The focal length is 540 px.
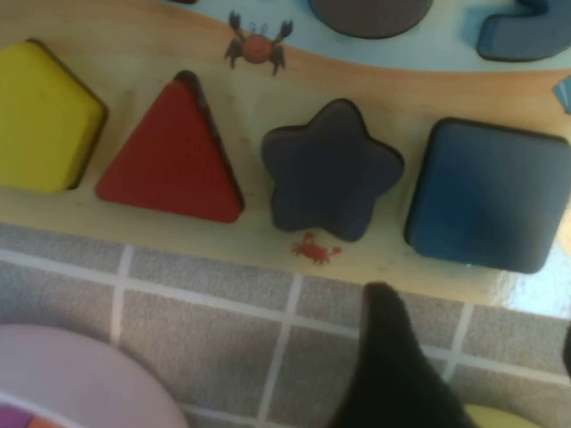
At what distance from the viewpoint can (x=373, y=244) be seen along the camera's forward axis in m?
0.143

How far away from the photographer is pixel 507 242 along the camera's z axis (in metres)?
0.135

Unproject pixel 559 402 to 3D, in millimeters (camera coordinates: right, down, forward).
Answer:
(81, 53, 157)

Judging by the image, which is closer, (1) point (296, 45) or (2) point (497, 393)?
(1) point (296, 45)

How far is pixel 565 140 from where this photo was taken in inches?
5.16

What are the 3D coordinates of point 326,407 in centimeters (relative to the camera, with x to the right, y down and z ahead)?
(1.4, 5.6, 16.3)

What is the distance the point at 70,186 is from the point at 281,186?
0.055 meters

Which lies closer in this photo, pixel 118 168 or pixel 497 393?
pixel 118 168

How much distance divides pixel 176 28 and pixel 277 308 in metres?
0.079

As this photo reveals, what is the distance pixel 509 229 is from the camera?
0.134 metres

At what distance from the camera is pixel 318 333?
155 mm

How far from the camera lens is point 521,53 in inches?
4.85

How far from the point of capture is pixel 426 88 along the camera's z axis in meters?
0.130

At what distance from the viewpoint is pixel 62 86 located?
0.129 metres

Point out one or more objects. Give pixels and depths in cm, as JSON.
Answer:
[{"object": "star", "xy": [329, 168], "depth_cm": 13.0}, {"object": "red triangle", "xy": [174, 156], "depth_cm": 13.1}, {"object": "yellow pentagon", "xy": [45, 115], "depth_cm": 13.0}]

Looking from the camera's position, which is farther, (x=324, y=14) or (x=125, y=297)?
(x=125, y=297)

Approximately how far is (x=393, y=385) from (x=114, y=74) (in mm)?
100

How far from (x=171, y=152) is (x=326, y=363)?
2.99 inches
